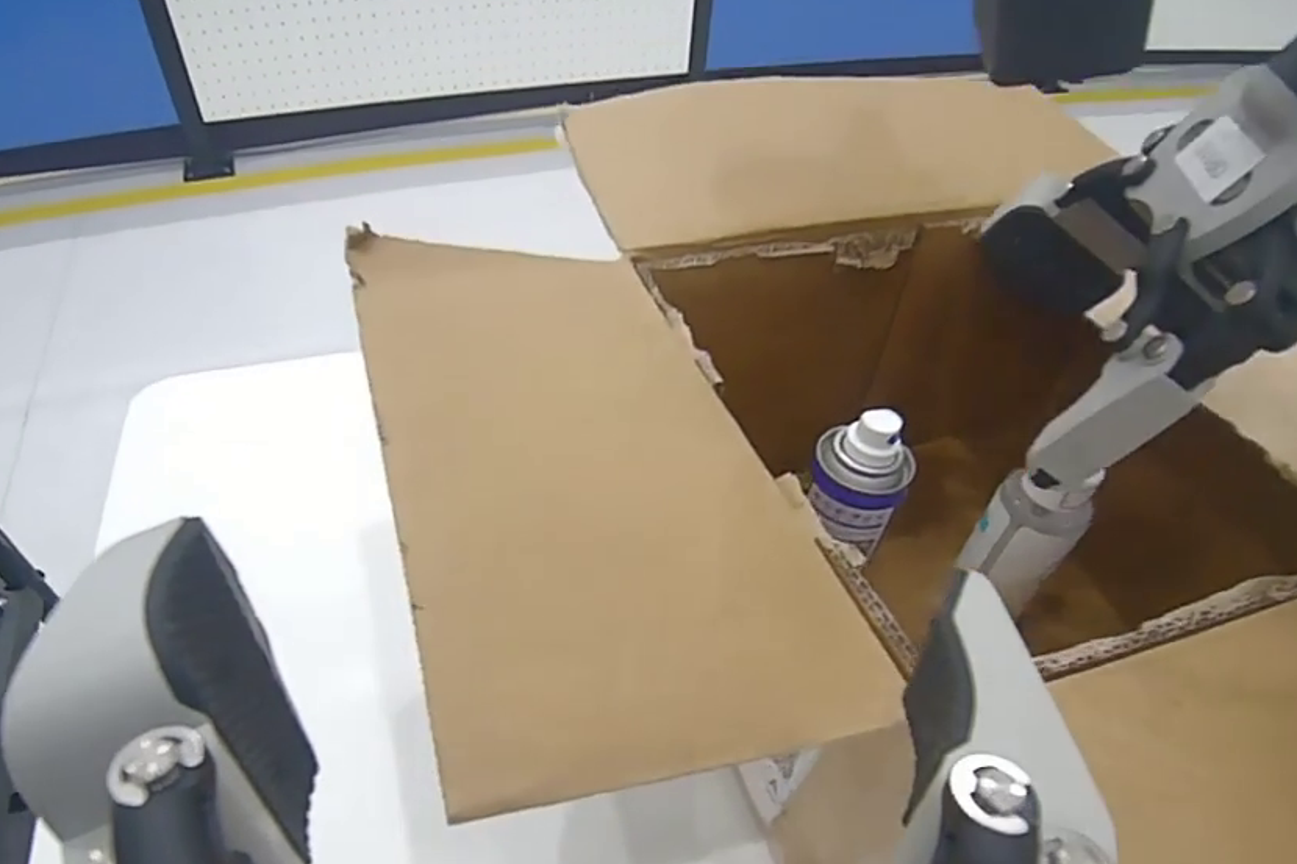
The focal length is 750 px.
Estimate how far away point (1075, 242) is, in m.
0.284
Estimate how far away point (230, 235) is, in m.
1.842
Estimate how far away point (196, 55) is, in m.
1.911
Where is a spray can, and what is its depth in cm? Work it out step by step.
Pixel: (863, 471)
Edge pixels: (816, 449), (903, 494)
Apparent size = √((903 − 816)² + (494 − 449)²) = 98 px
Real size ≈ 4.1 cm
Depth = focal length × real size / apparent size = 750 × 4.1 / 98 = 31.4 cm
